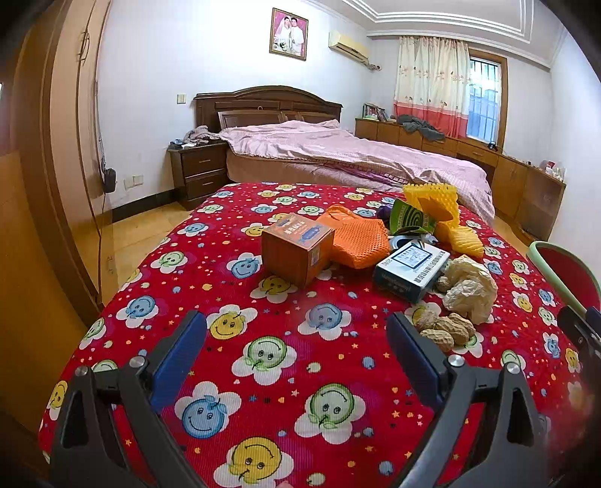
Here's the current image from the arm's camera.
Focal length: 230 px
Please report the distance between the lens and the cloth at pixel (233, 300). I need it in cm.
18.7 cm
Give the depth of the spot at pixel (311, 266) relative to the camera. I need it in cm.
19.5 cm
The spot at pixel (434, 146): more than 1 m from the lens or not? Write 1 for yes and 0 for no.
1
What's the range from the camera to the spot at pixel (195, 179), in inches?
65.1 in
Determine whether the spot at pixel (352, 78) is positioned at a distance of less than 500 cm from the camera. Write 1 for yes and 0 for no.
1
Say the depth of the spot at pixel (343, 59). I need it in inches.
99.5 in
